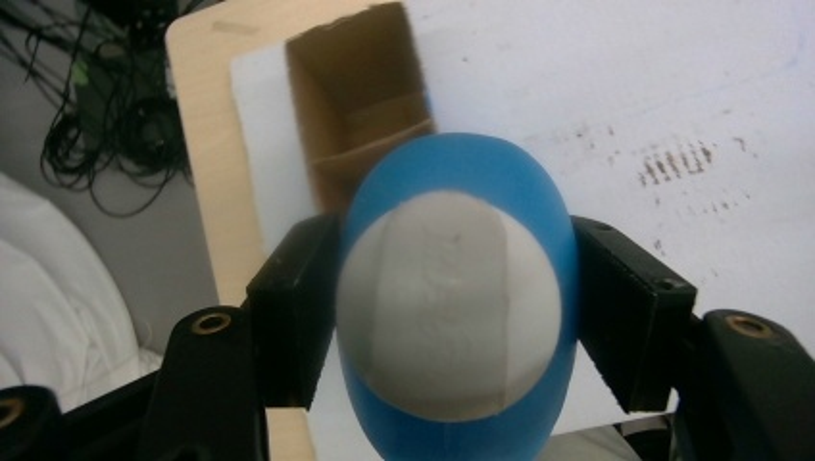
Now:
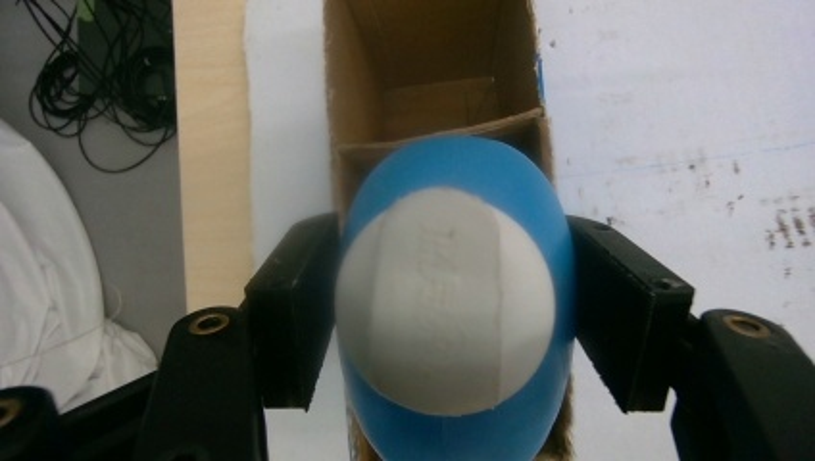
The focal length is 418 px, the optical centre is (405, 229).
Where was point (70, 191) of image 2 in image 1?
[89, 239]
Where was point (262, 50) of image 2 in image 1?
[247, 97]
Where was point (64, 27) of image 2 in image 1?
[63, 92]
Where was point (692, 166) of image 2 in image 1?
[579, 134]
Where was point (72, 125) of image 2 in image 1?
[82, 180]
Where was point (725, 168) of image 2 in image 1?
[603, 132]
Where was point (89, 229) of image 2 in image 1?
[112, 270]
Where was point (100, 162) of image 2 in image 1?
[113, 209]
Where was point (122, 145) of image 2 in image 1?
[129, 190]
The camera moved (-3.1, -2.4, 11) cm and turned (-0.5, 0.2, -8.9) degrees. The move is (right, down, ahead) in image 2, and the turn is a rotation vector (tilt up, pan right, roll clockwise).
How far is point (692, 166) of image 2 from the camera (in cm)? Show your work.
In image 1: (579, 134)
Lens distortion: small
With the camera's turn undone = (579, 134) rotated by (0.5, -0.2, 8.9) degrees = (590, 158)
Shift in x = 590 - 692 = -102 px
Pixels from centre = 590 - 405 = 185 px
Depth = (focal length * move right - pixels from centre * move ahead) / shift = (418 * (-3.1) - 185 * 11) / (-102) = (-1295.8 - 2035) / (-102) = -3330.8 / (-102) = 32.7 cm
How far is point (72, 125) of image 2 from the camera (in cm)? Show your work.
In image 1: (82, 180)
Lens distortion: small
With the camera's turn undone = (82, 180) rotated by (0.5, -0.2, 8.9) degrees = (91, 126)
Shift in x = 91 - 72 = 19 px
Pixels from centre = 91 - 405 = -314 px
Depth = (focal length * move right - pixels from centre * move ahead) / shift = (418 * (-3.1) - (-314) * 11) / 19 = (-1295.8 - (-3454)) / 19 = 2158.2 / 19 = 113.6 cm
